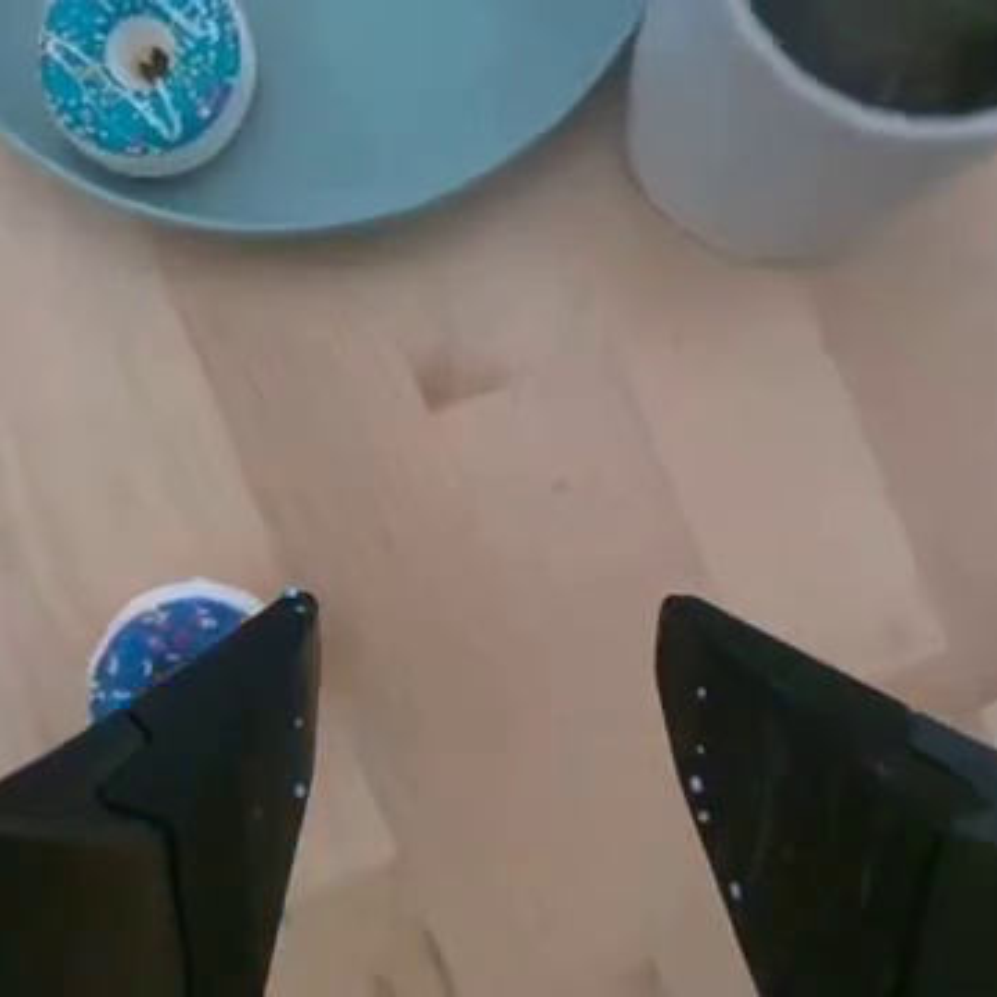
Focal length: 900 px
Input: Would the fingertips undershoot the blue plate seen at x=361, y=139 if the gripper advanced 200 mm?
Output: no
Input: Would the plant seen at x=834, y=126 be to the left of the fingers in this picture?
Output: no
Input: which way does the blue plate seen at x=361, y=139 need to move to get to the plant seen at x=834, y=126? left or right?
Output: right
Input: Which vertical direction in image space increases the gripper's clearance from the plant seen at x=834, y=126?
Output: down
